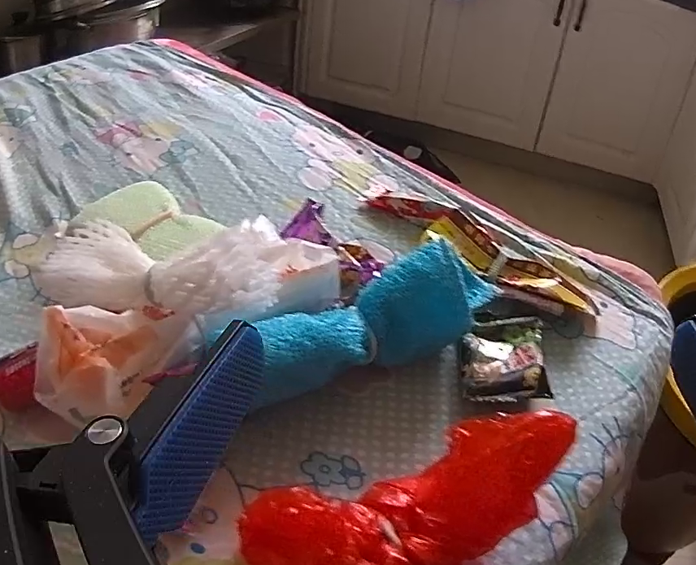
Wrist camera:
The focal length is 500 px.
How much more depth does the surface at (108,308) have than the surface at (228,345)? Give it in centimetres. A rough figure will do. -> Approx. 13 cm.
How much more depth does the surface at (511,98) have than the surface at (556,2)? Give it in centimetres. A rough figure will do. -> Approx. 25 cm.
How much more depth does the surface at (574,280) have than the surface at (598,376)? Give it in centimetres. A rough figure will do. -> Approx. 7 cm.
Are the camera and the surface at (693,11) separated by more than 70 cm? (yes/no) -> Yes.
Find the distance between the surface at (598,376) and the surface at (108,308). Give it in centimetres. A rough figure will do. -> Approx. 28 cm.
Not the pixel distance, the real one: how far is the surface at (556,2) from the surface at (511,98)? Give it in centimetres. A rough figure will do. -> Approx. 34 cm.
